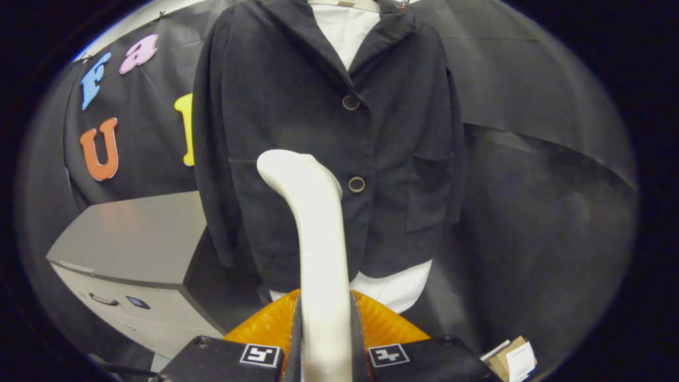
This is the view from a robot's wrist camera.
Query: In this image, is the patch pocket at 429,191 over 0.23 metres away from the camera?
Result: Yes
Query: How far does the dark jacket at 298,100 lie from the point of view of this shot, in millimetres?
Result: 235 millimetres
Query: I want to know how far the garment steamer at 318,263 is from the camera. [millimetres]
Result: 118 millimetres
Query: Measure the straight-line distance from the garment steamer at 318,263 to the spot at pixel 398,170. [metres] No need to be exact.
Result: 0.24 metres
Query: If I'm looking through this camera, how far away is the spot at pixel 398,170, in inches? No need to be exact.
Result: 12 inches
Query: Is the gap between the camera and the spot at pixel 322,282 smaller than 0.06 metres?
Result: No
